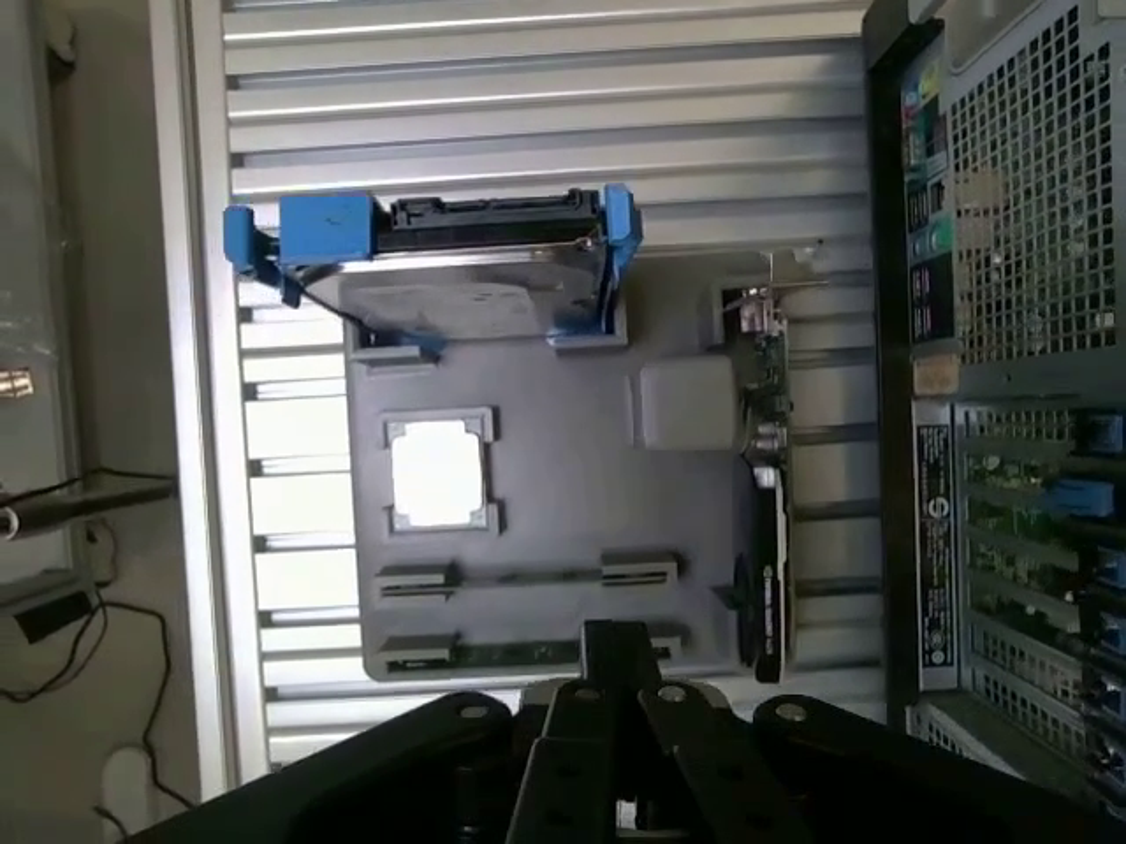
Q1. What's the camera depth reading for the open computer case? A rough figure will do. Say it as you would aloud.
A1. Ten inches.

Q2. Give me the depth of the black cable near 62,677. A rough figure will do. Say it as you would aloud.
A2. Forty-eight inches.

